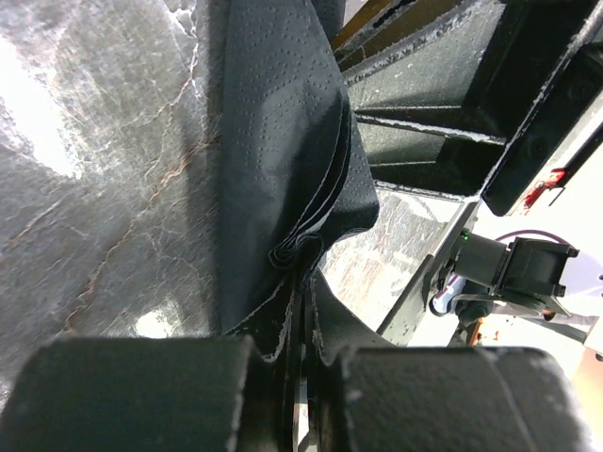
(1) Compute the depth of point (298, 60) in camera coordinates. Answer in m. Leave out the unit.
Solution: 0.103
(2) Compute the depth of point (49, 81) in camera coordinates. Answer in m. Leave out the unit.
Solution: 0.075
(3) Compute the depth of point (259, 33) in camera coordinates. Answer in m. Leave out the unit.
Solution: 0.101
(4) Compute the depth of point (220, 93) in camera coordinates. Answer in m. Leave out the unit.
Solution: 0.111
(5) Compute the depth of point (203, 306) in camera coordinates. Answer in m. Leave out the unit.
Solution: 0.137
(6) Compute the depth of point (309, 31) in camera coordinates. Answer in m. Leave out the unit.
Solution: 0.101
